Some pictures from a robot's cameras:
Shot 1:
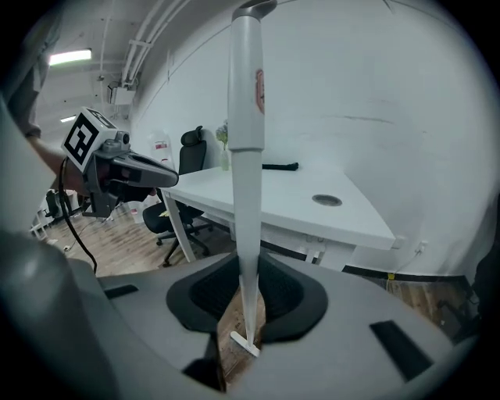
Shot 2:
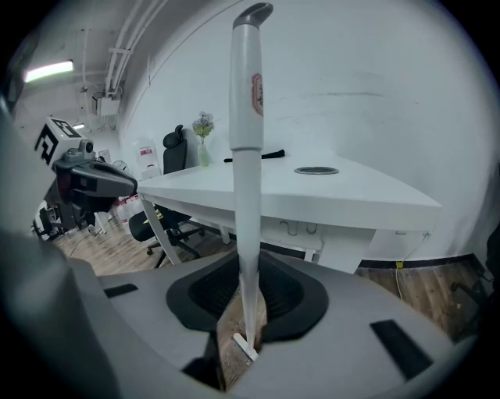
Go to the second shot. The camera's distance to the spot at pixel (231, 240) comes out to 1131mm.
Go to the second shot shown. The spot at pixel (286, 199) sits 90mm from the camera.
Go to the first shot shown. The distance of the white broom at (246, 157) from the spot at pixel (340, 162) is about 712mm.
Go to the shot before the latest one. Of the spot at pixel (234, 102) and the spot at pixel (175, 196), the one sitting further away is the spot at pixel (175, 196).
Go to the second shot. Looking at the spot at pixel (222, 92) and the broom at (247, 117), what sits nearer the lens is the broom at (247, 117).
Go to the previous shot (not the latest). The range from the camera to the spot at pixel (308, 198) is 259mm.
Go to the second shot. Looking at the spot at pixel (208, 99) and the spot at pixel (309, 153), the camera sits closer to the spot at pixel (309, 153).
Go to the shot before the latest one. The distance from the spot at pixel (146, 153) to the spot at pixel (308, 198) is 3534mm.
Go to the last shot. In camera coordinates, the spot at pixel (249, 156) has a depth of 81mm.
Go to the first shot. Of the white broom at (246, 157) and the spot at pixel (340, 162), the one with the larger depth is the spot at pixel (340, 162).
